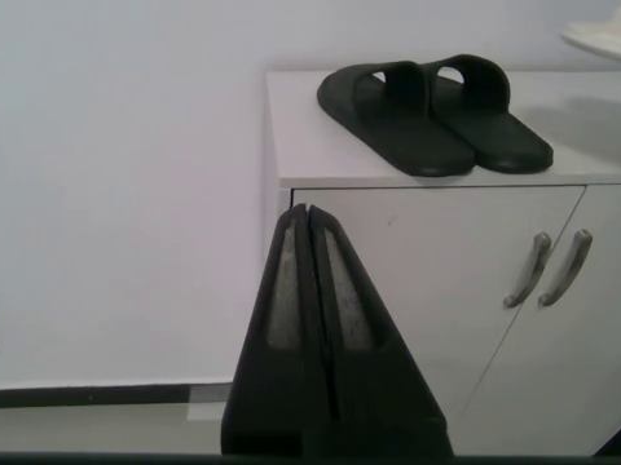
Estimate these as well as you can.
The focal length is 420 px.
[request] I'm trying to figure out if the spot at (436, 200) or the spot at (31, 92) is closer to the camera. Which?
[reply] The spot at (436, 200) is closer.
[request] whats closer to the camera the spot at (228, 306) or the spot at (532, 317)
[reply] The spot at (532, 317) is in front.
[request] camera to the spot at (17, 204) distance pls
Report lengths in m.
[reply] Roughly 0.560 m from the viewpoint.
